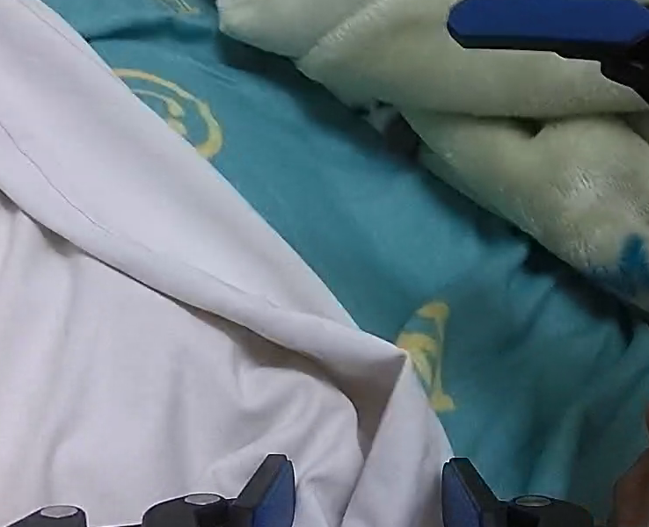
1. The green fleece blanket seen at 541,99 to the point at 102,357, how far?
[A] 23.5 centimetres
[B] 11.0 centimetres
[A]
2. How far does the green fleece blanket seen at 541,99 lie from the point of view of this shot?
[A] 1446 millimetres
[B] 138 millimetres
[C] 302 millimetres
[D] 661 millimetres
[C]
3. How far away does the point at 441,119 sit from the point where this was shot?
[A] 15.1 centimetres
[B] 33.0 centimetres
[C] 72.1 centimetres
[B]
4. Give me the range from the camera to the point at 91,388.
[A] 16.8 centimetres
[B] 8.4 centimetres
[A]
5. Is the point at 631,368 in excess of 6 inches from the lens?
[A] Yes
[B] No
[A]
